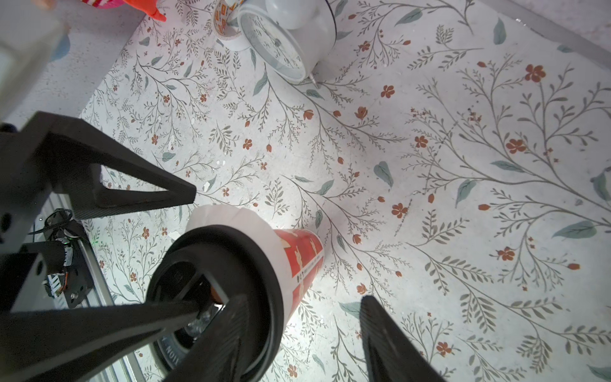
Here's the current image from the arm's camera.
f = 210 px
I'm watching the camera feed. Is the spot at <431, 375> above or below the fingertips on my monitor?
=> In the 2D image, the spot at <431, 375> is below the fingertips.
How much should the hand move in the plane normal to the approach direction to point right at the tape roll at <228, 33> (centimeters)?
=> It's 13.3cm to the left and 14.4cm up.
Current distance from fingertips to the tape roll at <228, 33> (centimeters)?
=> 42.4cm from the fingertips.
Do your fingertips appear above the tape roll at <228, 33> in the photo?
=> No.
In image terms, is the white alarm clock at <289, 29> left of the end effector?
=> yes
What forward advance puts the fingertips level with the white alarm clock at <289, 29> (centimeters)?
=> About 19.7cm along the axis.
